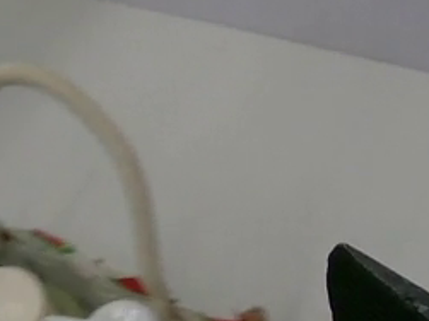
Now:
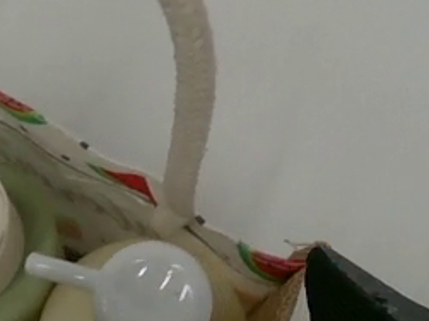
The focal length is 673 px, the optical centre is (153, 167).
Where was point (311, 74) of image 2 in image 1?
[322, 228]
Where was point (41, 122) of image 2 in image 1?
[73, 250]
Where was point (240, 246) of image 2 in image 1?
[200, 316]
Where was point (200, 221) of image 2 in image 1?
[173, 301]
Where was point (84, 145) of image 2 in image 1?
[100, 261]
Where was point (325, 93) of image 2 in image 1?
[335, 241]
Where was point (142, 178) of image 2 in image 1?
[136, 279]
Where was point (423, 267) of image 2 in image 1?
out of view
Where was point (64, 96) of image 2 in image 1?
[125, 264]
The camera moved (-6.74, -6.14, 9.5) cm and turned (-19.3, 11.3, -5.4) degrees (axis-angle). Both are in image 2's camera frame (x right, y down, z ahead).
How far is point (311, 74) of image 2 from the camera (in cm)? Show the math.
Same point in image 1: (322, 228)
Lens distortion: small
Without the rotation = (322, 228) rotated by (19.3, -11.3, 5.4) degrees = (192, 8)
Shift in x = 192 - 311 = -119 px
Pixels from centre = 192 - 153 = 39 px
Depth = (focal length * move right - pixels from centre * move ahead) / shift = (673 * (-6.74) - 39 * 9.5) / (-119) = (-4536.02 - 370.5) / (-119) = -4906.52 / (-119) = 41.2 cm
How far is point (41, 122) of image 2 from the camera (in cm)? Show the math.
Same point in image 1: (73, 250)
Lens distortion: small
Without the rotation = (73, 250) rotated by (19.3, -11.3, 5.4) degrees = (-67, 4)
Shift in y = 4 - 122 = -118 px
Pixels from centre = 4 - 167 = -163 px
Depth = (focal length * move down - pixels from centre * move ahead) / shift = (673 * (-6.14) - (-163) * 9.5) / (-118) = (-4132.22 - (-1548.5)) / (-118) = -2583.72 / (-118) = 21.9 cm
